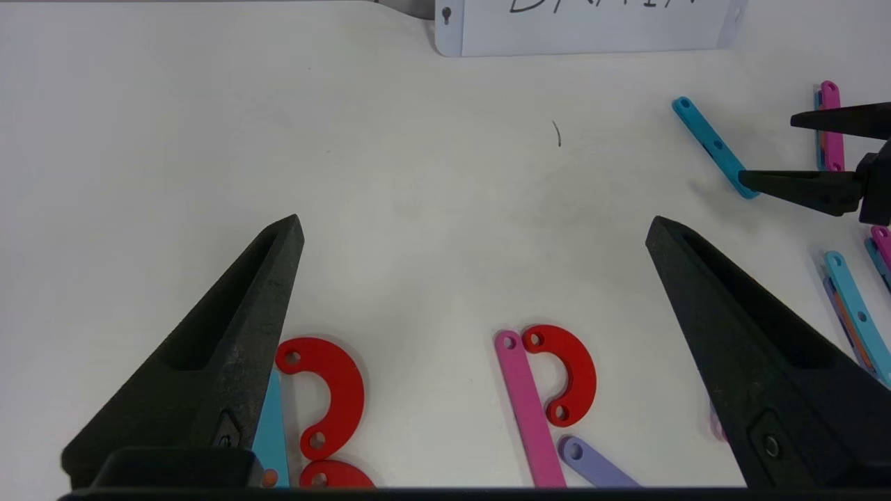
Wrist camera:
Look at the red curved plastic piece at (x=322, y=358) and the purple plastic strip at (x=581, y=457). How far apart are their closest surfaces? About 128 millimeters.
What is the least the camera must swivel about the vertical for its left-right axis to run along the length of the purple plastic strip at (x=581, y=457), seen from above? About 35 degrees.
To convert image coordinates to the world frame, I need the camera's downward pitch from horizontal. About 65 degrees.
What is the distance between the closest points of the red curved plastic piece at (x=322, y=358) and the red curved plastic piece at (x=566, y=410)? About 113 millimeters.
